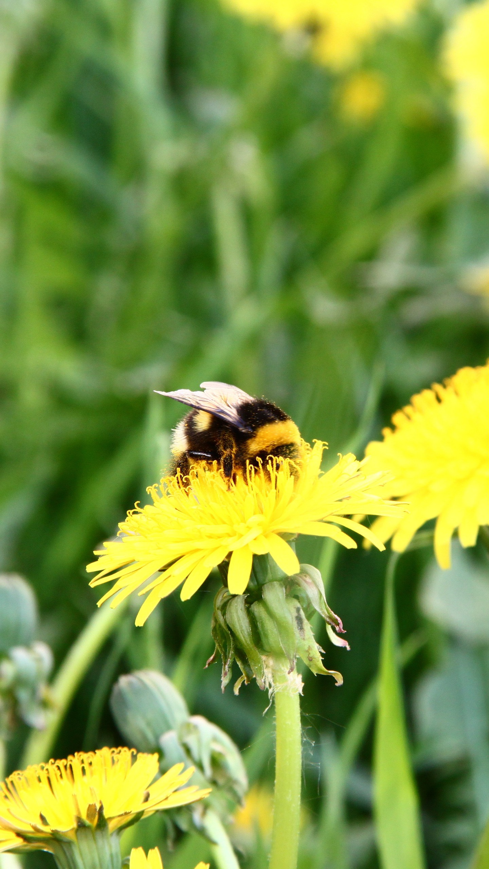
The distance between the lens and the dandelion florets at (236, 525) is 0.159 m.
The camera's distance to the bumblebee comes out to 0.183 m.
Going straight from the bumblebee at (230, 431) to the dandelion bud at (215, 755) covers 0.046 m.
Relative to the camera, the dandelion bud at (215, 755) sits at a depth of 0.186 m.
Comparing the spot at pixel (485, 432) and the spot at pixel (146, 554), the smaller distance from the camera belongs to the spot at pixel (146, 554).
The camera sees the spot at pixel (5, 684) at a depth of 0.203 m.
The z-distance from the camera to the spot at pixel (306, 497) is 0.161 m.
